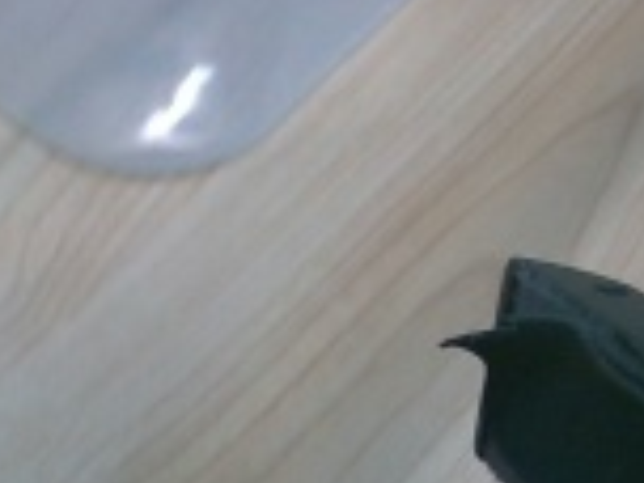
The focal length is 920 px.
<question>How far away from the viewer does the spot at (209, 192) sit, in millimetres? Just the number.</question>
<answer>163</answer>
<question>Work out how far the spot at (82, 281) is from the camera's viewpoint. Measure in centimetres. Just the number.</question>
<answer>14.9</answer>
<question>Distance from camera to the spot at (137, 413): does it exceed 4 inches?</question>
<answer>Yes</answer>
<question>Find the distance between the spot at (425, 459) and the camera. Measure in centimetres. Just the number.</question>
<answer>14.3</answer>
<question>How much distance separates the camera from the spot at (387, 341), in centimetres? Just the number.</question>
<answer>15.3</answer>
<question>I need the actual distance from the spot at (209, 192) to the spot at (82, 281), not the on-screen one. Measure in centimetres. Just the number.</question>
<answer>2.8</answer>
